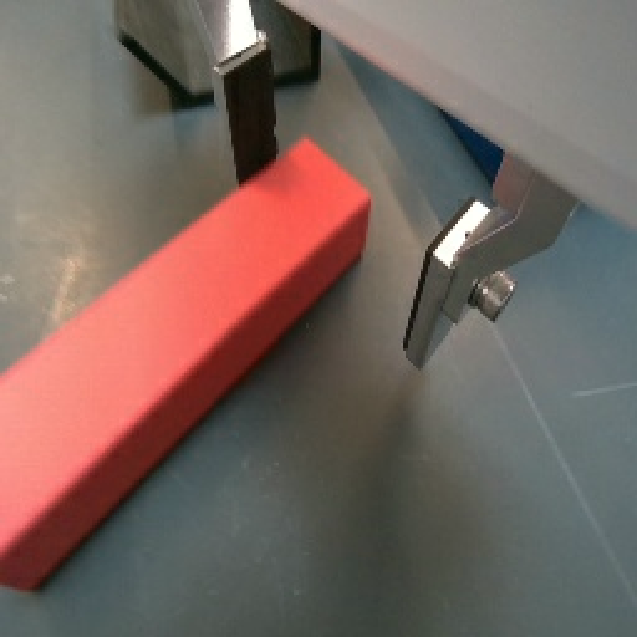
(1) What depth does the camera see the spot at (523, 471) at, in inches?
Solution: 5 inches
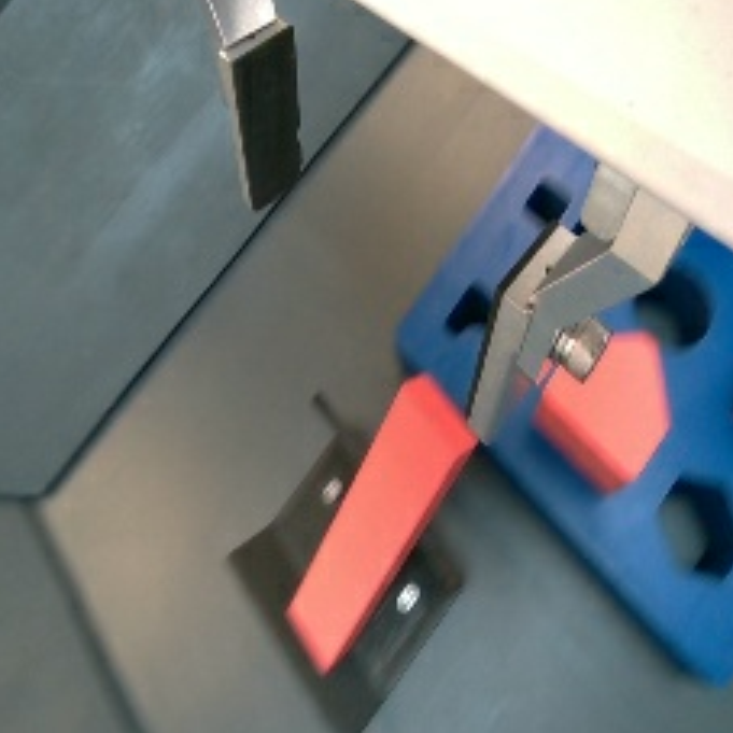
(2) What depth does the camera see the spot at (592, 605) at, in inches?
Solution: 13 inches
